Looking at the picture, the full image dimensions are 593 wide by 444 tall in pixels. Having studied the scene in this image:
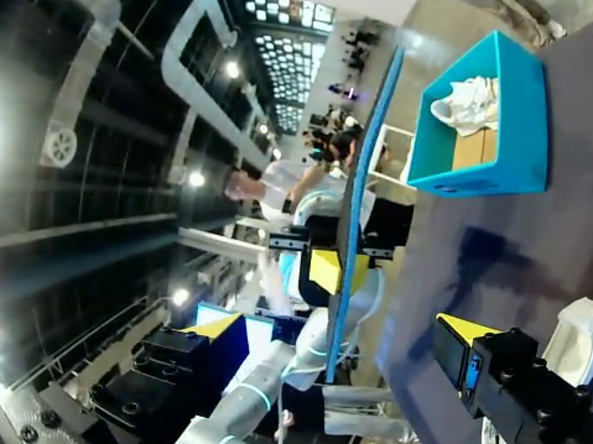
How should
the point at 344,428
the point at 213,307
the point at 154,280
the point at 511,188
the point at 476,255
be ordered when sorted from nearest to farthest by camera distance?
1. the point at 511,188
2. the point at 476,255
3. the point at 344,428
4. the point at 213,307
5. the point at 154,280

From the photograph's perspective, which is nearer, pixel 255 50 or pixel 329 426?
pixel 329 426

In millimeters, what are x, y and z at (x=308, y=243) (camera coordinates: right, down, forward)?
(13, 22, 279)

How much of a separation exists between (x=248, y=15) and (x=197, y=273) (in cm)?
728.7

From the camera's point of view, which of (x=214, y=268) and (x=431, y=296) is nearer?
(x=431, y=296)

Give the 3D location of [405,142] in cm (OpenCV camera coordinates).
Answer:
(127.4, -96.0, 281.5)

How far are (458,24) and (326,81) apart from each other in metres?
4.998

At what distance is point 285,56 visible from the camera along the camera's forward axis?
643.8cm

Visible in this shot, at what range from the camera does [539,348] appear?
0.235 meters

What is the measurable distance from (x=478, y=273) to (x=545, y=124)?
34.8cm

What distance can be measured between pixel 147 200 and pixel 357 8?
6.266 metres

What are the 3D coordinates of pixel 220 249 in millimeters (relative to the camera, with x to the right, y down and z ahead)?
(-1810, 634, 6012)

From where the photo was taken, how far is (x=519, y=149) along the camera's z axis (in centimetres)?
28.8

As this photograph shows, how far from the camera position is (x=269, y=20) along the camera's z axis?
18.693 feet

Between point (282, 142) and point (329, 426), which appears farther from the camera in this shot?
point (282, 142)

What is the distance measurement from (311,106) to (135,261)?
19.482 ft

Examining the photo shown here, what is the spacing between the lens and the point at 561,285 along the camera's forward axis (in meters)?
0.227

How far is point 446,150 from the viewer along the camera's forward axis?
641 mm

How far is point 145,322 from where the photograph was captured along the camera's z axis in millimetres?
4818

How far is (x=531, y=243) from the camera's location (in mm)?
313

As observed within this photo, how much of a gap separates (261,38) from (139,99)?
4.199m

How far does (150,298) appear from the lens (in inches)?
205.61

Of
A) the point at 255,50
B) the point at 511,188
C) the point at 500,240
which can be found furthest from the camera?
the point at 255,50
